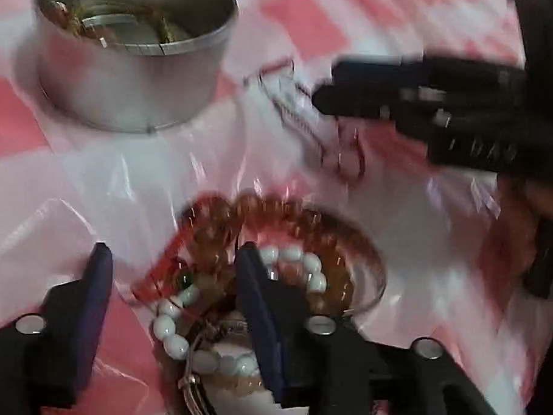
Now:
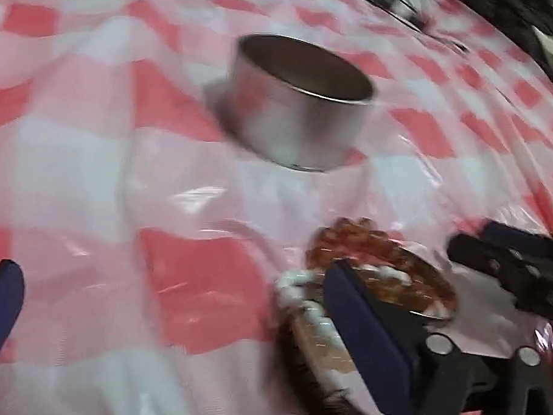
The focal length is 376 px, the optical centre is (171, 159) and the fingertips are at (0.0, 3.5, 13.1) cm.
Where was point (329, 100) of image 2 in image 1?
[169, 47]
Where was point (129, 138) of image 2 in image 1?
out of view
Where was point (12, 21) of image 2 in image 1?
out of view
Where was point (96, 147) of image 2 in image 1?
out of view
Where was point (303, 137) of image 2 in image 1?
[150, 89]
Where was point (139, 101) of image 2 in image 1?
out of view
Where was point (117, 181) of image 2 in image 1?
out of view
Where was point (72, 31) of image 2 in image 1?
out of view
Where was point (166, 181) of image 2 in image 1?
out of view
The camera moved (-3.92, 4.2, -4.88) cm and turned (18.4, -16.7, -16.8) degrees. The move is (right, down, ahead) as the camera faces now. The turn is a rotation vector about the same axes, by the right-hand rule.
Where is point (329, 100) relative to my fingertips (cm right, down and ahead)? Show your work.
Match in image 1: (169, 47)
Lens distortion: noticeable, but triangulation still works here
With the camera's turn undone = (169, 47) rotated by (-18.4, 16.7, 16.8) degrees = (294, 188)
Disparity in y = 188 - 100 = 88 px
Pixels from centre = 188 - 159 = 29 px
Depth = (focal length · move down - pixels from centre · move ahead) / disparity = (376 · 4.2 - 29 · (-4.88)) / 88 = (1579.2 - (-141.52)) / 88 = 1720.72 / 88 = 19.6 cm
Right of the camera ≈ 8.8 cm
Down from the camera ≈ -3.3 cm
From the fingertips = (right, down, depth) - fingertips = (8.8, -3.3, 19.6) - (0.0, 3.5, 13.1) = (8.8, -6.8, 6.5) cm
Between the fingers? no
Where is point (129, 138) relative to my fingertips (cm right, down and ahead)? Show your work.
Match in image 1: out of view, so can't triangulate
Estimated depth ≈ 18.0 cm
Right of the camera = (x - centre x) · depth / focal length = (129 - 171) · 18.0 / 376 = -2.0 cm
Down from the camera = (y - centre y) · depth / focal length = (138 - 159) · 18.0 / 376 = -1.0 cm
From the fingertips = (right, down, depth) - fingertips = (-2.0, -1.0, 18.0) - (0.0, 3.5, 13.1) = (-2.0, -4.5, 4.9) cm
Between the fingers? no
